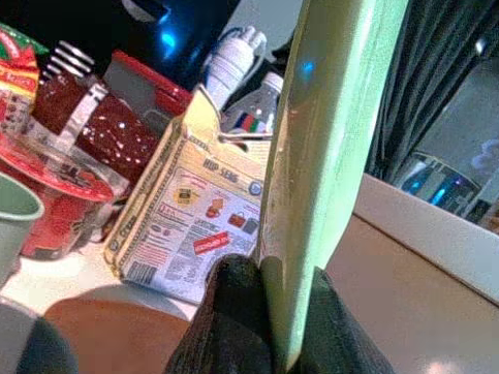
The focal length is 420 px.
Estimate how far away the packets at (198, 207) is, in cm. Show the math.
Actual span ≈ 18.5 cm
Edge pixels: (154, 289), (234, 143)
Apparent span = √((234 - 154)² + (289 - 143)²) = 166 px
Depth = focal length × actual span / apparent span = 420 × 18.5 / 166 = 46.8 cm
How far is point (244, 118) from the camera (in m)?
0.51
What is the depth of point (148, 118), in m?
0.52
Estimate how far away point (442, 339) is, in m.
0.30
